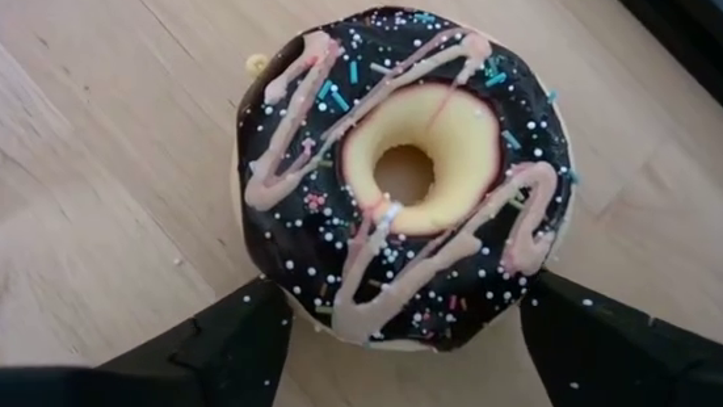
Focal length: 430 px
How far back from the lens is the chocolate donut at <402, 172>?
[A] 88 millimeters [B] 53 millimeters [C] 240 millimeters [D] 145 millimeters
A

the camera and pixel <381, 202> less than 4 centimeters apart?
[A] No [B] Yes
A

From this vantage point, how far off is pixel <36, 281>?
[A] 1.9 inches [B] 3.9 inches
B

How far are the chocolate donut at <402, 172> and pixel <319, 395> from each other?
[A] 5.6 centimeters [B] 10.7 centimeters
A

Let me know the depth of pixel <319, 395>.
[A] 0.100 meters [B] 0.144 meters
A

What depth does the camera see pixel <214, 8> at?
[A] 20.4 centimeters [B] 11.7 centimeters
B

